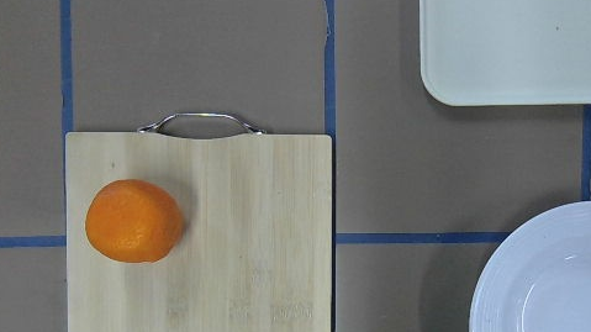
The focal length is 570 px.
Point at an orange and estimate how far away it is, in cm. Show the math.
Location: (135, 220)
Endpoints: (92, 201), (177, 244)
Size in pixels = √((177 - 92)² + (244 - 201)²) = 95 px
Actual size ≈ 7.4 cm
Distance from the camera = focal length · actual size / size in pixels = 570 · 7.4 / 95 = 44.4 cm
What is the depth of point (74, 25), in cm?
52.5
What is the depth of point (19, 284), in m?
0.537
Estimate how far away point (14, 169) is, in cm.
53.1
